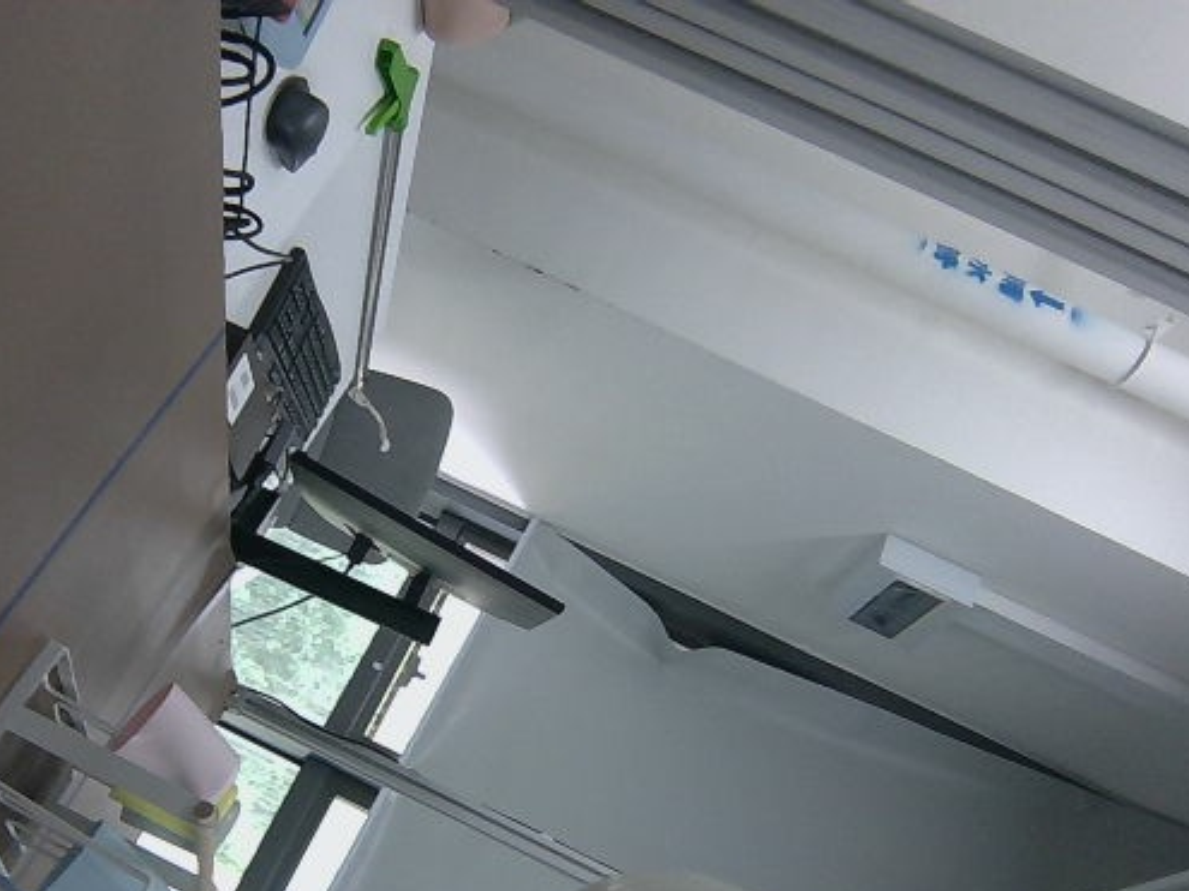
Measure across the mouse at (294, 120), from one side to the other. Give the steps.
Real span ≈ 6.2 cm
Edges: (269, 142), (321, 99)
Apparent span = sqrt((321 - 269)^2 + (142 - 99)^2) = 67 px
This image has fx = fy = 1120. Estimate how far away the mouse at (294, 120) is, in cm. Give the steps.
Distance = focal length * real span / apparent span = 1120 * 6.2 / 67 = 103.6 cm
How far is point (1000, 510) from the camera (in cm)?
240.4
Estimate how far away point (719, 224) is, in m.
2.520
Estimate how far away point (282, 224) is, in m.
1.193
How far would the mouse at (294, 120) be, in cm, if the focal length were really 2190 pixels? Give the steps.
Distance = focal length * real span / apparent span = 2190 * 6.2 / 67 = 202.7 cm
